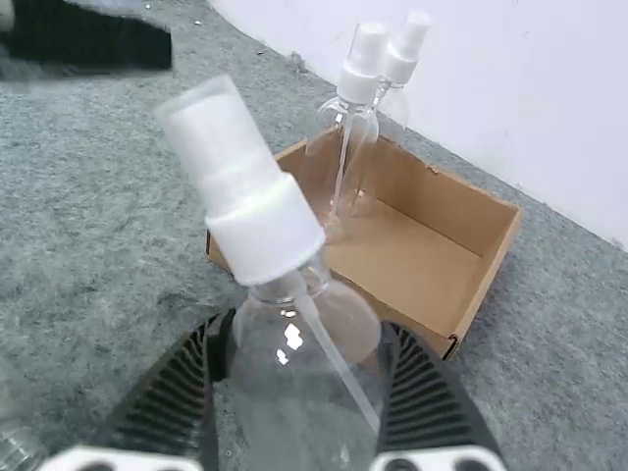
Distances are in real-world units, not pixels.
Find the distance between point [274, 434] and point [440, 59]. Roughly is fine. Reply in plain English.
Around 44 centimeters.

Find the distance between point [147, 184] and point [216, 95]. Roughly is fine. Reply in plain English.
Around 26 centimeters.

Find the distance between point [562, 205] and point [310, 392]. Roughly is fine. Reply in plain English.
Around 41 centimeters.

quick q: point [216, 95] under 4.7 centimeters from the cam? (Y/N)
N

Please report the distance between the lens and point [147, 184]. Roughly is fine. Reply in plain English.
Depth: 32 centimeters.

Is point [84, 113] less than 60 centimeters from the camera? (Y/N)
Y

